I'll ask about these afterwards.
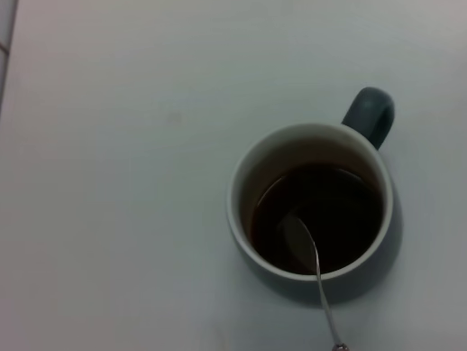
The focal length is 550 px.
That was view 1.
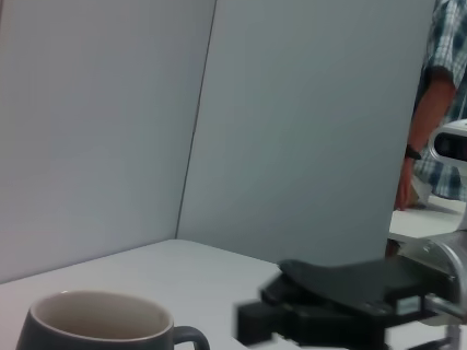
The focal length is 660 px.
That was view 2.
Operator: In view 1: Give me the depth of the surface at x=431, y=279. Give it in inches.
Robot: About 12.7 inches.
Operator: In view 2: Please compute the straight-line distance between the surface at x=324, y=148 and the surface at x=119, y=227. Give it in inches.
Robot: About 14.7 inches.
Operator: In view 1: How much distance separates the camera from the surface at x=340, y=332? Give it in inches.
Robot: About 12.8 inches.
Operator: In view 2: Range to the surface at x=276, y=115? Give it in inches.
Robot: About 39.9 inches.
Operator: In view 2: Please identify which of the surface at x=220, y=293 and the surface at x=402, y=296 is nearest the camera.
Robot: The surface at x=402, y=296.
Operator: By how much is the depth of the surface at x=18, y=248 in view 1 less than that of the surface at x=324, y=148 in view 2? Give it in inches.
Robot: 26.1 inches.
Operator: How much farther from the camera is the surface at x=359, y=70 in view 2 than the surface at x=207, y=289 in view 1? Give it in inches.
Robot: 27.6 inches.
